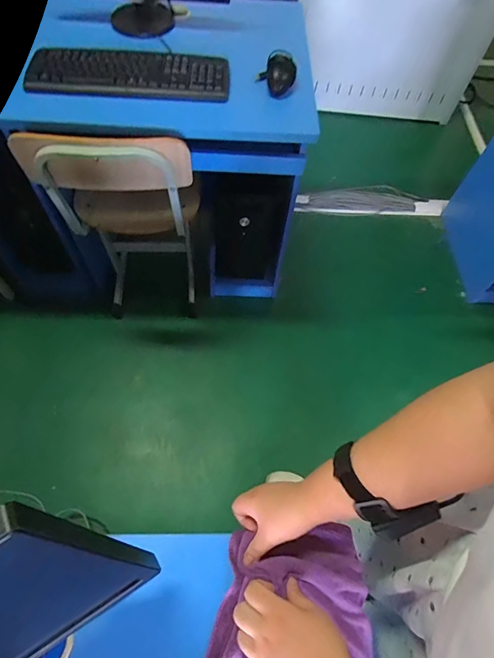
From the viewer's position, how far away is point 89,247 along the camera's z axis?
1.36 metres

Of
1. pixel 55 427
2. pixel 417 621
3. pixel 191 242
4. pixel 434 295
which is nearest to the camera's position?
pixel 417 621

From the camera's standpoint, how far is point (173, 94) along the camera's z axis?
0.91 metres

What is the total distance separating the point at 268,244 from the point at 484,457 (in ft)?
3.59

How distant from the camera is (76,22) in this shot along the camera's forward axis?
1035mm

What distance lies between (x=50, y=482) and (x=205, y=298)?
811 mm

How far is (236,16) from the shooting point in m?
1.03

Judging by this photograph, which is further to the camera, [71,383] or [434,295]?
[434,295]

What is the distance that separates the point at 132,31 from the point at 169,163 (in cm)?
54.8

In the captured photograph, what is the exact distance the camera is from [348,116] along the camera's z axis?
7.317 feet

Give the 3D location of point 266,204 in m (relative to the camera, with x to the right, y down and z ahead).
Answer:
(0.059, -0.380, 1.188)

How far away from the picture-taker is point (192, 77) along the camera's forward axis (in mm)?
925

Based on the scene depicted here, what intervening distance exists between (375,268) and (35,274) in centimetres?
129.8

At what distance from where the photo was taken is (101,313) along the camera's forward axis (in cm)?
150.1

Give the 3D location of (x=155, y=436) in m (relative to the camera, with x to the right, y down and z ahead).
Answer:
(-0.294, 0.345, 1.244)

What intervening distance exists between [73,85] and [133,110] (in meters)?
0.17

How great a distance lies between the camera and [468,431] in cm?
31.7

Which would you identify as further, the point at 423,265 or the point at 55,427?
the point at 423,265

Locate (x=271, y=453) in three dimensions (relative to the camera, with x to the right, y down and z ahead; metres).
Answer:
(0.079, 0.409, 1.268)

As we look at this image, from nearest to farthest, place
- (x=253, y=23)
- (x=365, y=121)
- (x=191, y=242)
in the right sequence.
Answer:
(x=253, y=23) < (x=191, y=242) < (x=365, y=121)

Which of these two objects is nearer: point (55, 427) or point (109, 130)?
point (109, 130)

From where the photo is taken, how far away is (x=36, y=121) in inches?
34.21

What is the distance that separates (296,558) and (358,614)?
87 millimetres
